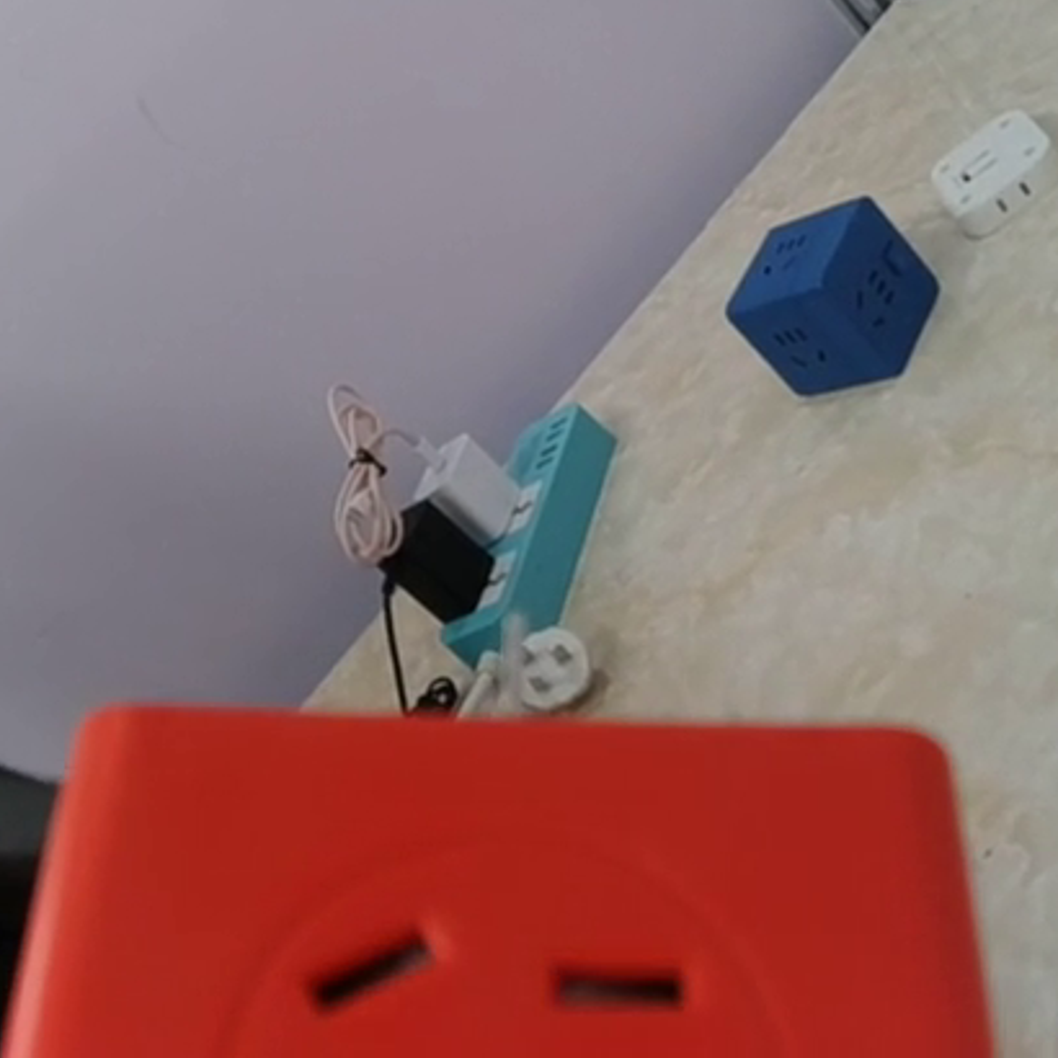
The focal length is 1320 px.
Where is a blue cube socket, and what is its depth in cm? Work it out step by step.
Position in the image: (834, 295)
Opposite edges: (770, 362), (905, 238)
Size in pixels = sqrt((905 - 770)^2 + (362 - 238)^2) = 183 px
Actual size: about 8.1 cm
Distance = focal length * actual size / size in pixels = 1320 * 8.1 / 183 = 58.4 cm
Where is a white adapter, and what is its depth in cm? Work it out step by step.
Position in the image: (1007, 166)
Opposite edges: (947, 210), (1047, 137)
Size in pixels = sqrt((1047 - 947)^2 + (210 - 137)^2) = 124 px
Actual size: about 5.6 cm
Distance = focal length * actual size / size in pixels = 1320 * 5.6 / 124 = 59.6 cm
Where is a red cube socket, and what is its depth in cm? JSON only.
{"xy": [274, 883], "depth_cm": 7.6}
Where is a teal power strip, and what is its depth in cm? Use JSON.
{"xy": [561, 458], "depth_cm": 67.5}
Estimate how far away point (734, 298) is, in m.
0.58
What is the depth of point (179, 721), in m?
0.08
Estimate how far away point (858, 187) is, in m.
0.70
